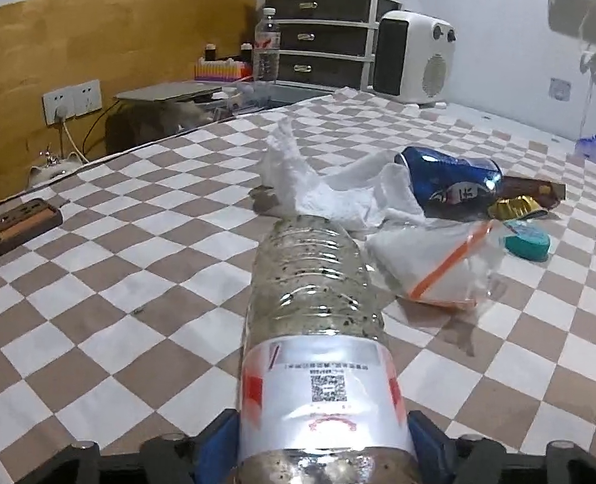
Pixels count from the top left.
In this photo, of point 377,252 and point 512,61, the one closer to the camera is point 377,252.
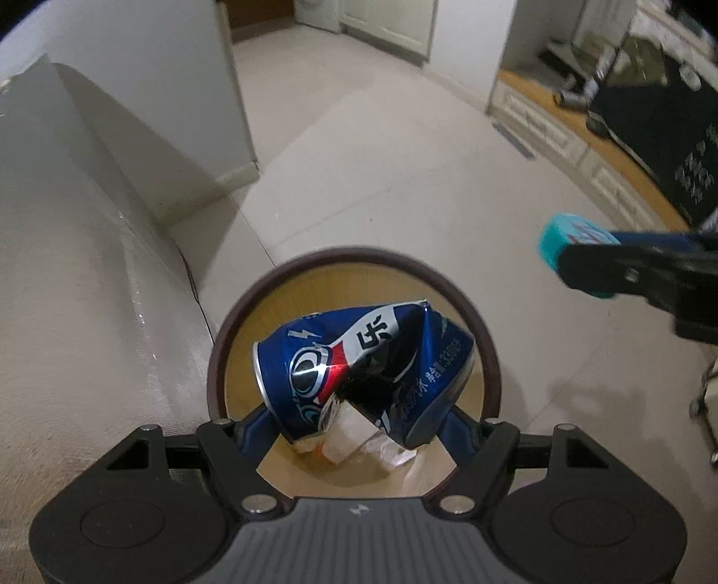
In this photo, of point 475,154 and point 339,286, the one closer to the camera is point 339,286.
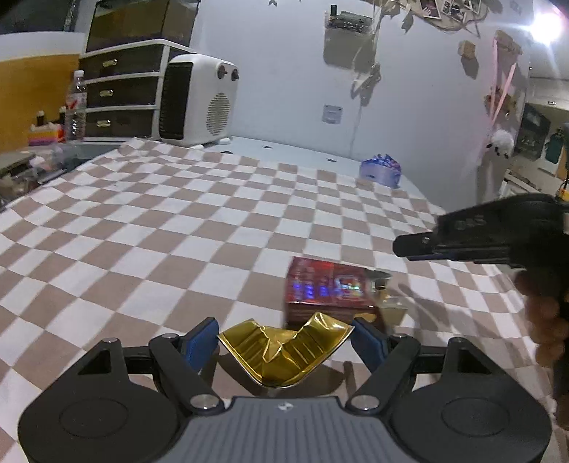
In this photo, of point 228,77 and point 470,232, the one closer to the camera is point 470,232.
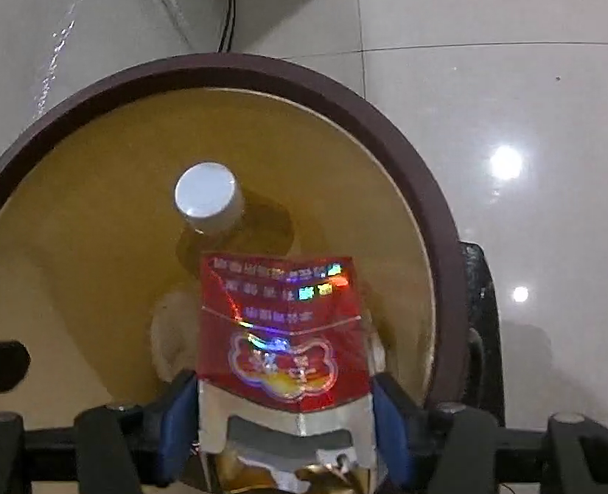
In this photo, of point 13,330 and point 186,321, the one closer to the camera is point 13,330.
